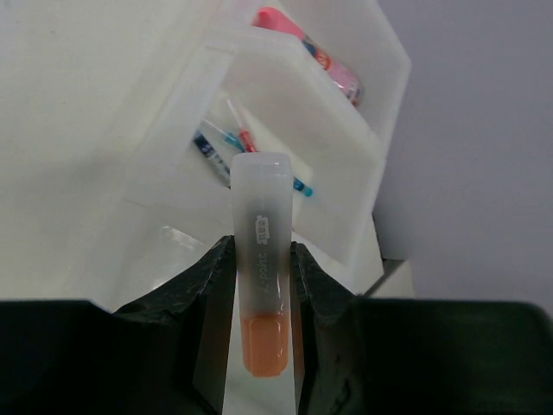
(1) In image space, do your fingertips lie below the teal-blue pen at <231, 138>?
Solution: Yes.
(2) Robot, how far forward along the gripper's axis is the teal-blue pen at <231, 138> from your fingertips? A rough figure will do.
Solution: 0.14m.
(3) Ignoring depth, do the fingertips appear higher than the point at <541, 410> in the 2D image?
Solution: Yes.
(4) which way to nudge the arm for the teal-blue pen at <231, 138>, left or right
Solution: Left.
